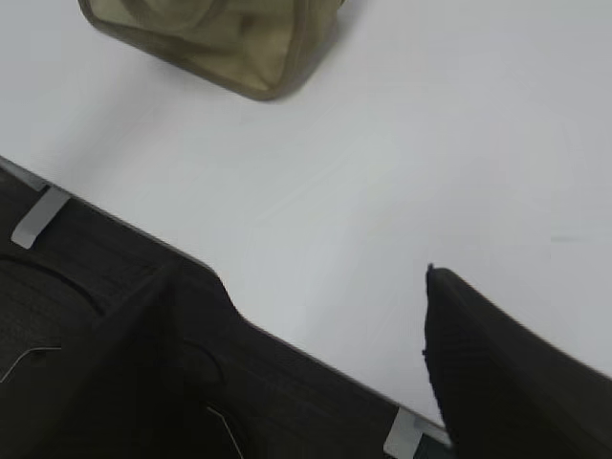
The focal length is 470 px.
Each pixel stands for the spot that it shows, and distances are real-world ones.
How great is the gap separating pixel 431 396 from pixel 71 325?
3.398ft

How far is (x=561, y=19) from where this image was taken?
466mm

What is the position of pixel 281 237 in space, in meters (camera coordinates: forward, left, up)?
(0.371, 0.021, -0.020)

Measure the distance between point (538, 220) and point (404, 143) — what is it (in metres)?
0.12

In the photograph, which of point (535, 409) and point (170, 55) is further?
point (170, 55)

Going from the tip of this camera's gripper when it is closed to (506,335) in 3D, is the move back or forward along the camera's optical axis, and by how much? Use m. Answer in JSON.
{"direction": "back", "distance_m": 0.033}

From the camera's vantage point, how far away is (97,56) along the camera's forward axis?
0.46 m

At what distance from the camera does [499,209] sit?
14.80 inches

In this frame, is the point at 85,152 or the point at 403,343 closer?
the point at 403,343

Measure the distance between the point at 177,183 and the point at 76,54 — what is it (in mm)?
183

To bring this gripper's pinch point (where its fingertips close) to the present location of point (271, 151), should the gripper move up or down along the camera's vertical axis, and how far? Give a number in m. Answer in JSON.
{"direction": "up", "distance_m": 0.078}

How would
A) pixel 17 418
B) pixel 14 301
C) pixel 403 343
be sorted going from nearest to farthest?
pixel 17 418 < pixel 403 343 < pixel 14 301

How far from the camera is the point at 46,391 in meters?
0.07

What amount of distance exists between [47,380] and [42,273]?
1.27 m

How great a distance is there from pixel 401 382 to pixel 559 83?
0.30 m

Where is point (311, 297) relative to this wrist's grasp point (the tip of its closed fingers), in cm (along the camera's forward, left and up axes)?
(22.8, -0.3, -3.8)

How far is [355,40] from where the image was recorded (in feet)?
1.51

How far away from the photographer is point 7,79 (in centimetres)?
44.7

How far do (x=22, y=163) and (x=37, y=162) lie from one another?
0.043 ft

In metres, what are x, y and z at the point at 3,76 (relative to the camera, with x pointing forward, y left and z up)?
(0.450, 0.290, 0.130)

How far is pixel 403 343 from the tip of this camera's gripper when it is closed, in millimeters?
232

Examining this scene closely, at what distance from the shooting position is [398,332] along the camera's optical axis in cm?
33.6

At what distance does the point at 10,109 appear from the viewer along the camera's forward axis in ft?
1.42

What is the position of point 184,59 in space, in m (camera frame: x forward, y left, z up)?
(0.435, 0.114, 0.140)

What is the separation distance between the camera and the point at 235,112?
42.6 cm

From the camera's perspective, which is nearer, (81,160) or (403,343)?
(403,343)

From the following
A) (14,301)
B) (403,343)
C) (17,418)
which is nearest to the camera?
(17,418)
